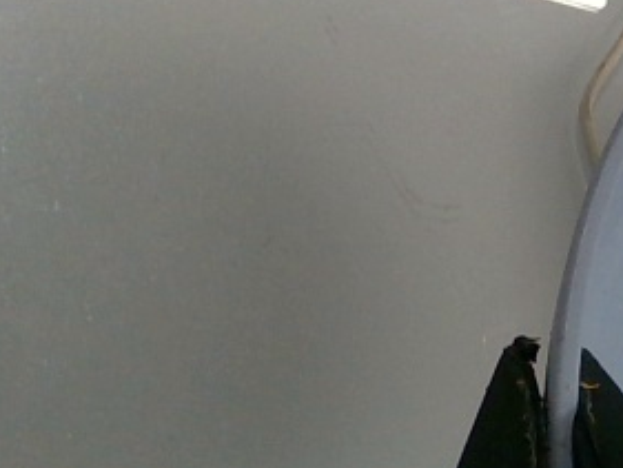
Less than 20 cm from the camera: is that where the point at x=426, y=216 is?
no
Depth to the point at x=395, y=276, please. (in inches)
roughly 15.2 in
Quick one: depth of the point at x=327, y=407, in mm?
roughly 354 mm
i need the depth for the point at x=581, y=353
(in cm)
roughly 9.1 cm
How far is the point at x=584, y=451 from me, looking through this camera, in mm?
roughly 80 mm
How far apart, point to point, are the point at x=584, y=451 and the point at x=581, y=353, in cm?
roughly 1.4 cm
